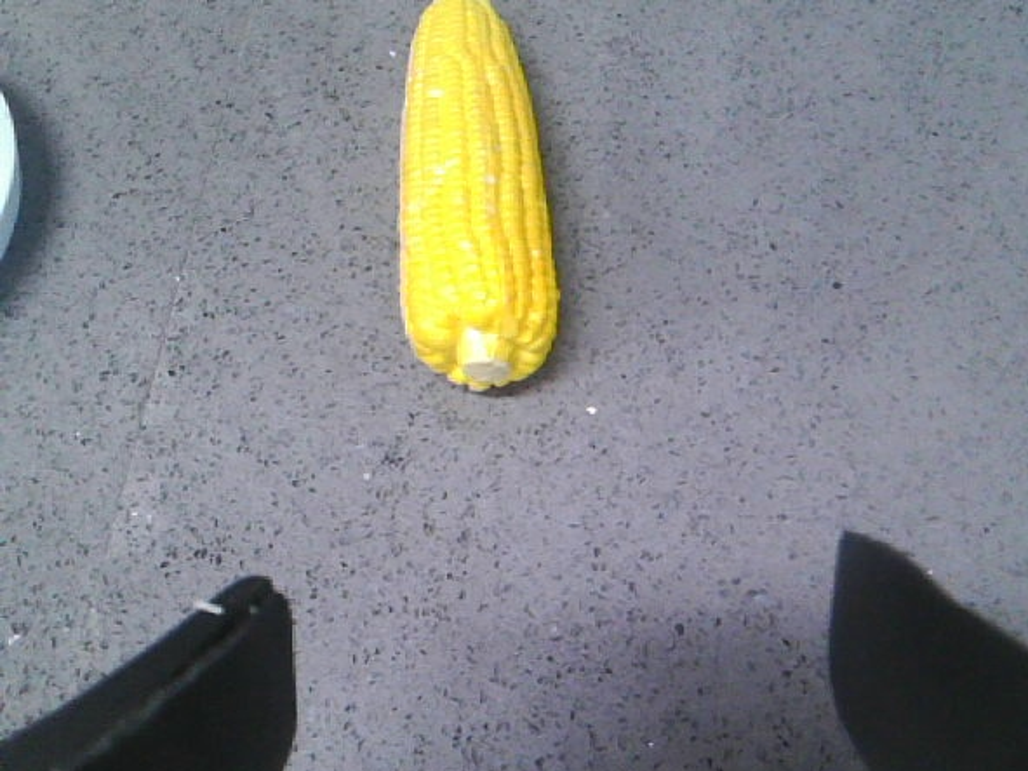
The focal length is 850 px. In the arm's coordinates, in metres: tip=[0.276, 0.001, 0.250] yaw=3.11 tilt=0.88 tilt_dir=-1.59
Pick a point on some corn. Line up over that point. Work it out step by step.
Corn: pixel (480, 296)
Going straight down, the gripper lands at: (580, 765)
Offset right in the picture ≈ -0.026 m
Offset up in the picture ≈ 0.122 m
Picture right, in the arm's axes = (cos(yaw), sin(yaw)) = (cos(3.11), sin(3.11)) = (-1.000, 0.032)
Picture up, in the arm's axes = (-sin(yaw), cos(yaw)) = (-0.032, -1.000)
Move = offset right × picture right + offset up × picture up = -0.026 × (-1.000, 0.032) + 0.122 × (-0.032, -1.000) = (0.022, -0.123) m
Goal = tip + move = (0.276, 0.001) + (0.022, -0.123) = (0.298, -0.122) m
Length of the move = √(0.022² + (-0.123)²) = 0.125 m
Lined up before moving (within 0.02 m)? 0.125 ≥ 0.02, so no
